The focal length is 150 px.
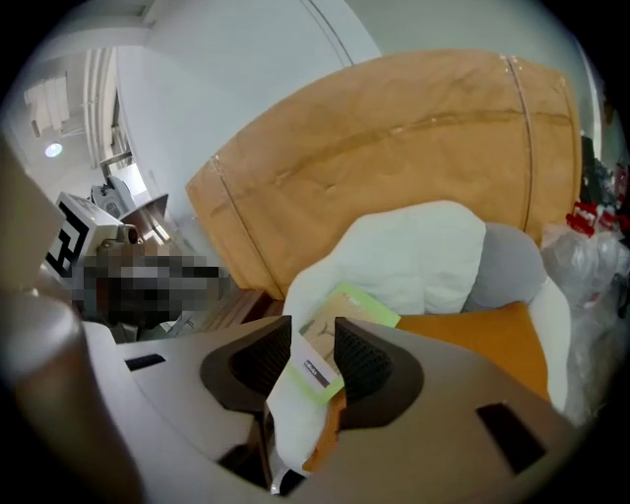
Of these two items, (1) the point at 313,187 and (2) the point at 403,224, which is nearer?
(2) the point at 403,224

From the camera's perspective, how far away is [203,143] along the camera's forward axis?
2.033ft

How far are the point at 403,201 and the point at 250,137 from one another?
0.603m

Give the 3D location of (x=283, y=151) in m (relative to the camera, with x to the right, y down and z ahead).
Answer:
(-0.107, -0.345, 0.473)

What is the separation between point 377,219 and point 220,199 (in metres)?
0.755

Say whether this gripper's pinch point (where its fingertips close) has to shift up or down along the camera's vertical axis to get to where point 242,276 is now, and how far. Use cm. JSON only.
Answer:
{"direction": "down", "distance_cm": 14.4}

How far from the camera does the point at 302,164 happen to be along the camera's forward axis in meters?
0.480

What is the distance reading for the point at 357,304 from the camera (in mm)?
338

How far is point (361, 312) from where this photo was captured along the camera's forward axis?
1.078 feet

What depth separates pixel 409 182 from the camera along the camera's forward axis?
1.273 feet

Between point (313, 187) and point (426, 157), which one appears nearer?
point (426, 157)

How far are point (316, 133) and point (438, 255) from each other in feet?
1.663

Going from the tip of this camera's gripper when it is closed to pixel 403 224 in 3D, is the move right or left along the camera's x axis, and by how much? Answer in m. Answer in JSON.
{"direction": "right", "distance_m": 0.256}

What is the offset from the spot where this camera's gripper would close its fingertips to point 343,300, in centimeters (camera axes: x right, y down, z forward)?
(8.0, 7.7, 23.9)

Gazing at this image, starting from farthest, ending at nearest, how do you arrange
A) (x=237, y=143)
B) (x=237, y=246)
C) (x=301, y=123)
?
(x=237, y=246) → (x=237, y=143) → (x=301, y=123)

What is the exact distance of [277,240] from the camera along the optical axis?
2.287ft

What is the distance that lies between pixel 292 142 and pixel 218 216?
59.6cm

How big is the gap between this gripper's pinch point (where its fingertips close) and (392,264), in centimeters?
34.8

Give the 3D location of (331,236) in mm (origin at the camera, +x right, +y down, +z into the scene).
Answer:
(73, -43, 590)

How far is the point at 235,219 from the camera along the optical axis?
72.0 cm

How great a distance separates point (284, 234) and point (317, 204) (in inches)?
8.43

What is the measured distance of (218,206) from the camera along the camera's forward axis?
722 millimetres

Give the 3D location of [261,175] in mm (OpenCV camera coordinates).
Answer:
(-210, -293, 555)

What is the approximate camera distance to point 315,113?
0.368 m

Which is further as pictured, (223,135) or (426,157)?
(223,135)

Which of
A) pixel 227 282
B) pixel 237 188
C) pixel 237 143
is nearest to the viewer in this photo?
pixel 237 143

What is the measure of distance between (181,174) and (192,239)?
0.504 metres
